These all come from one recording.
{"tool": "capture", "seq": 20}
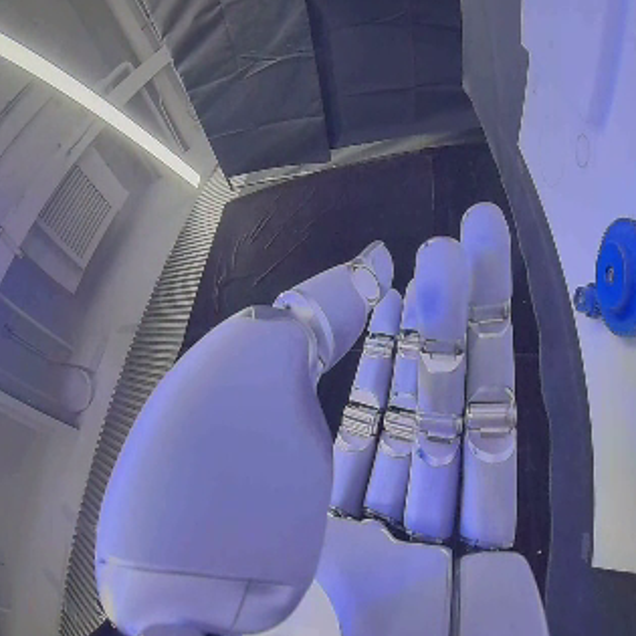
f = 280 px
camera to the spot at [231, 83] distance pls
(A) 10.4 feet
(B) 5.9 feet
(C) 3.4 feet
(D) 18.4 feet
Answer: (C)
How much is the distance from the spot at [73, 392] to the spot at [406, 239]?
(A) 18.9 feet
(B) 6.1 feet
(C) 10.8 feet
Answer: (B)
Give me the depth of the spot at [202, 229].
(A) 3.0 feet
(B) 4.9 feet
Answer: (B)
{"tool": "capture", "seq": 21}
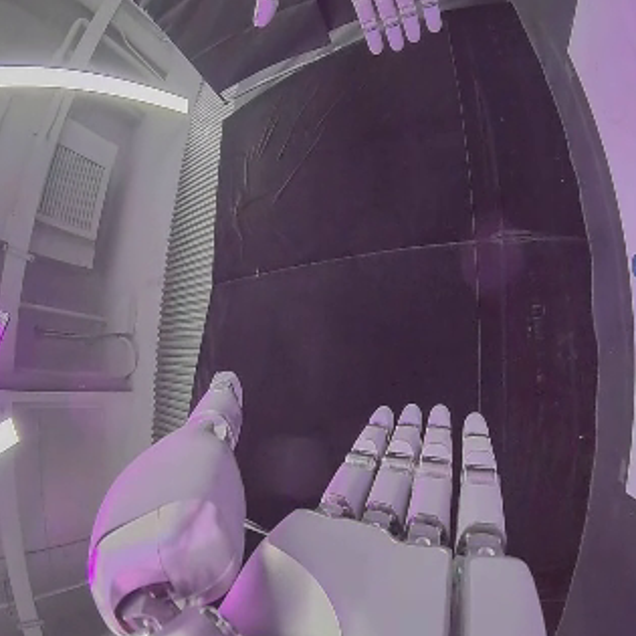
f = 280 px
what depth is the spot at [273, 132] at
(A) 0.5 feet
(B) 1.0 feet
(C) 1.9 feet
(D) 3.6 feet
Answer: (D)
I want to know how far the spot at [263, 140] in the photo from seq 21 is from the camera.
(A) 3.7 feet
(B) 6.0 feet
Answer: (A)
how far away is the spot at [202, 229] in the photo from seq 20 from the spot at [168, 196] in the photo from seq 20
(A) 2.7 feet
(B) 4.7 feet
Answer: (A)
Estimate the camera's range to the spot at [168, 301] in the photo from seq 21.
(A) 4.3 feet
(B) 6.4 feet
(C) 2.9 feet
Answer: (A)
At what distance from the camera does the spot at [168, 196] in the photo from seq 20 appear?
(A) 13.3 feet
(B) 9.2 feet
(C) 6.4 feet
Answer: (C)
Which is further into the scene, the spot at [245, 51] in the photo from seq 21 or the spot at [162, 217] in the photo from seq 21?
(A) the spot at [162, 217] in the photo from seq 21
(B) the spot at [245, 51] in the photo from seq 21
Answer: (A)
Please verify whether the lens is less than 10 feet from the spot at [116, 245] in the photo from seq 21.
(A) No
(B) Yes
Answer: (B)
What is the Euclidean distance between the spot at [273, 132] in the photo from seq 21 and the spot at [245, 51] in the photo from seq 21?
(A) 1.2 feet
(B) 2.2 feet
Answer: (A)
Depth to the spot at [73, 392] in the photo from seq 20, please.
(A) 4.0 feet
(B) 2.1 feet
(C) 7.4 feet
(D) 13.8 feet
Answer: (A)
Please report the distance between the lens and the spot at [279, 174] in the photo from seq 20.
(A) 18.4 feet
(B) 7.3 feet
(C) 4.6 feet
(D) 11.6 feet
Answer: (C)
